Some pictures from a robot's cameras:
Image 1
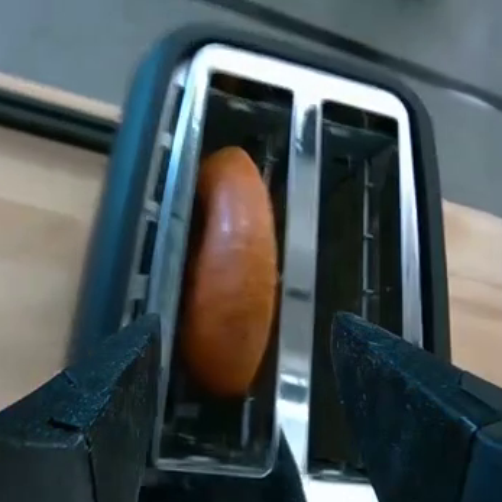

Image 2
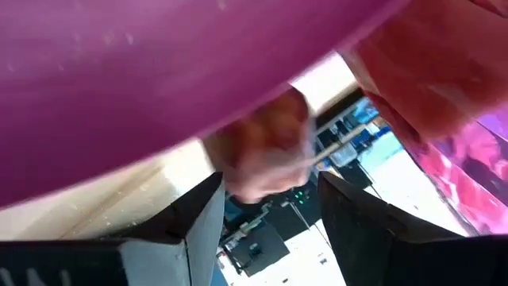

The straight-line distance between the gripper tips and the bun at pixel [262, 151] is 1.7 centimeters.
